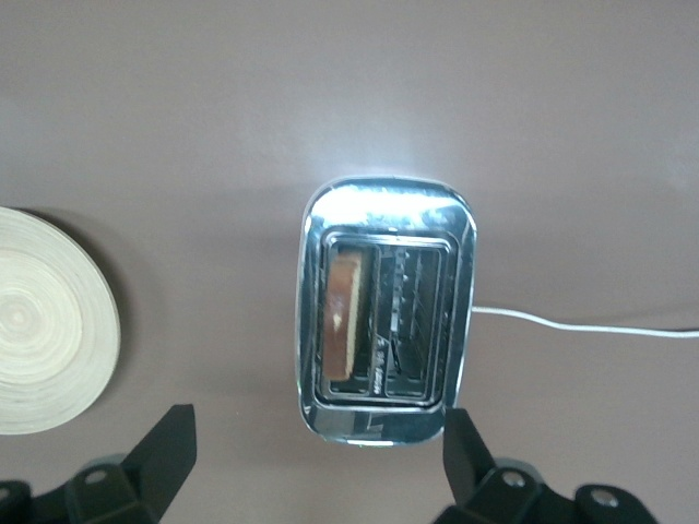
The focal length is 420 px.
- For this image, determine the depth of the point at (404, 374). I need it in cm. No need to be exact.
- about 40 cm
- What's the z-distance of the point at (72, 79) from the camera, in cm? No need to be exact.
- about 51 cm
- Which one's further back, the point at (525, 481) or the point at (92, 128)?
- the point at (92, 128)
